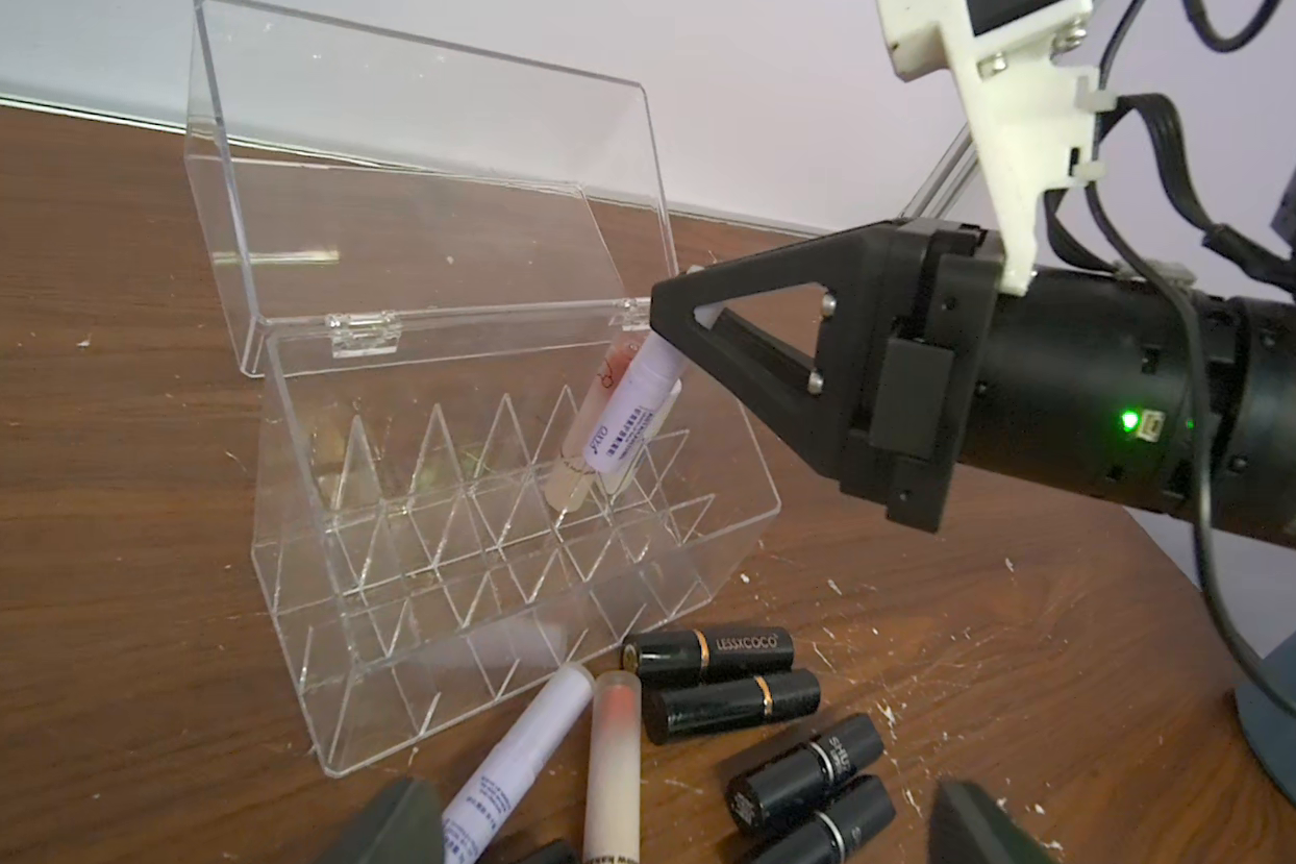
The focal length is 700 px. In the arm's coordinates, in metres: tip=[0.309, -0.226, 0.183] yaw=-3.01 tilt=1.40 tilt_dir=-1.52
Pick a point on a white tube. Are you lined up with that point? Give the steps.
White tube: pixel (477, 813)
Spot straight below the gripper: below the picture
Error right in the picture ≈ -0.001 m
Error up in the picture ≈ 0.056 m
Picture right, in the arm's axes = (cos(yaw), sin(yaw)) = (cos(-3.01), sin(-3.01)) = (-0.991, -0.131)
Picture up, in the arm's axes = (-sin(yaw), cos(yaw)) = (0.131, -0.991)
Move = error right * picture right + error up * picture up = -0.001 * (-0.991, -0.131) + 0.056 * (0.131, -0.991) = (0.008, -0.055) m
New position = tip + move = (0.309, -0.226) + (0.008, -0.055) = (0.317, -0.281) m
Length of the move = sqrt(0.008^2 + (-0.055)^2) = 0.056 m
Lined up (within 0.02 m)? 0.056 >= 0.02, so no
